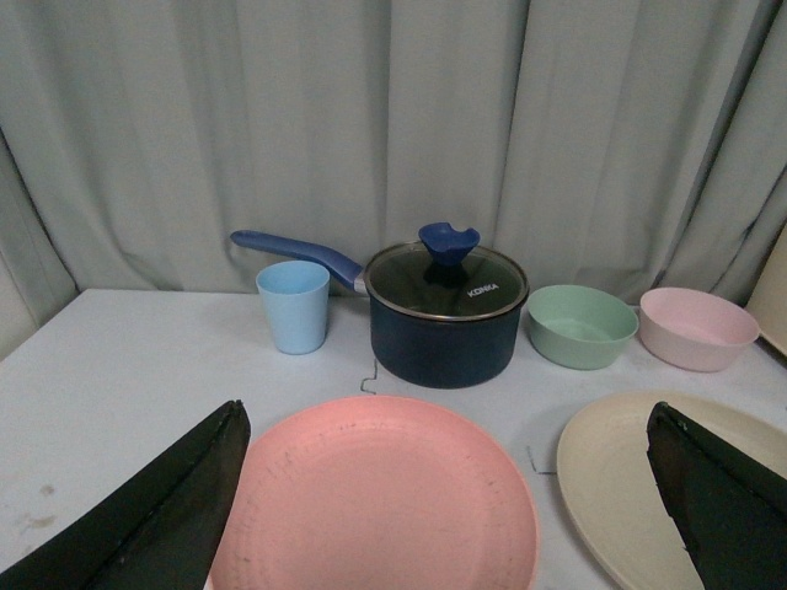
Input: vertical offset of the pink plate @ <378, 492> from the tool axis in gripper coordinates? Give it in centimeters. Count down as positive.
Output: 25.6
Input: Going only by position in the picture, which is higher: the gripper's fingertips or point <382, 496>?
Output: the gripper's fingertips
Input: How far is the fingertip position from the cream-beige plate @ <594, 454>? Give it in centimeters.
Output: 36.8
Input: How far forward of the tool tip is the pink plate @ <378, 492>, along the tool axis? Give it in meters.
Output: 0.184
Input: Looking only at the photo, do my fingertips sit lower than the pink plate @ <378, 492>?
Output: no
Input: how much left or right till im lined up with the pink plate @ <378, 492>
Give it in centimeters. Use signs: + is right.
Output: -2.0
